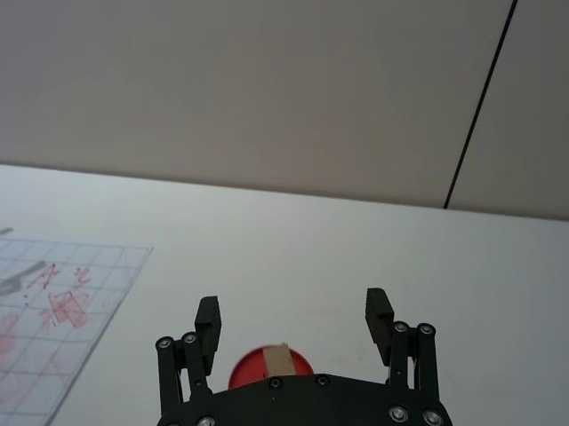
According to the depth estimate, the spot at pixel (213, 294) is 13.2 inches from the camera.
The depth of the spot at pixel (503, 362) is 11.1 inches.
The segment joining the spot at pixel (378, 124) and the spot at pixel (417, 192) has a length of 4.0 inches.
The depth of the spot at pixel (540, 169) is 15.0 inches.
